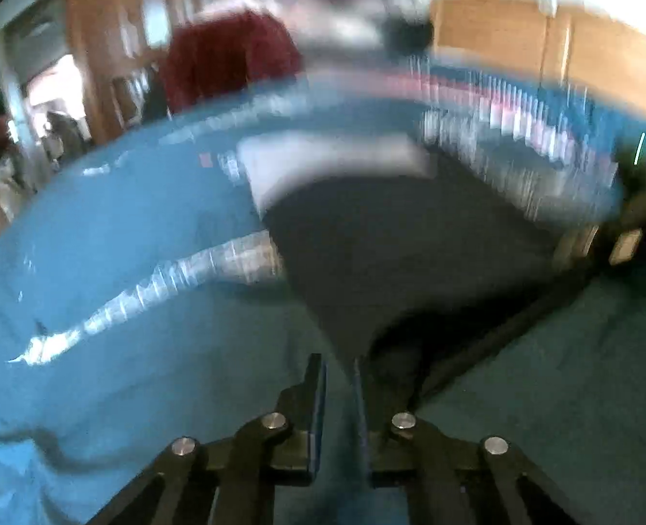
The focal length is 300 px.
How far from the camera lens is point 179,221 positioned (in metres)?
0.304

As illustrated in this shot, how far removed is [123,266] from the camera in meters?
0.258

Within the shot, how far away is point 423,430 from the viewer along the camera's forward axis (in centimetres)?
6.8

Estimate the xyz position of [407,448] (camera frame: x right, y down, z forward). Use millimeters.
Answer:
(22, 49, 64)

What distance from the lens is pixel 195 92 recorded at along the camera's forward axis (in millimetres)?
1128

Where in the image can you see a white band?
(325, 159)

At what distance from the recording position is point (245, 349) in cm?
17.0

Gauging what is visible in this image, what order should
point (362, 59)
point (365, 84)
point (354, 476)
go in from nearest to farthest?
point (354, 476) < point (365, 84) < point (362, 59)

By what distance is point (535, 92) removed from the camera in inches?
19.50

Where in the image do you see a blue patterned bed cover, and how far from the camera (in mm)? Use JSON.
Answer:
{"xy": [102, 256], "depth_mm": 281}

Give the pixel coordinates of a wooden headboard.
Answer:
(586, 53)

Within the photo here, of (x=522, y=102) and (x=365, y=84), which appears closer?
(x=522, y=102)

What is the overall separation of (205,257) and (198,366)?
0.108 m

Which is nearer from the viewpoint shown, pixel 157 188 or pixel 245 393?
pixel 245 393

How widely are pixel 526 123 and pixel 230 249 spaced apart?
0.606m

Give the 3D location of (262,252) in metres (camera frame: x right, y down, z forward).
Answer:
(-0.048, -0.008, 0.235)

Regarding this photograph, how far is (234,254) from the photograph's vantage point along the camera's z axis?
24.0 centimetres

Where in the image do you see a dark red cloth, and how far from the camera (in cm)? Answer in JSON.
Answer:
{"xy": [228, 58], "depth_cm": 107.6}

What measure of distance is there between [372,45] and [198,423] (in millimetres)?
1510

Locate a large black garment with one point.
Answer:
(393, 251)

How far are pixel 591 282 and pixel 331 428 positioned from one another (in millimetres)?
253

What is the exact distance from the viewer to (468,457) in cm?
5.7
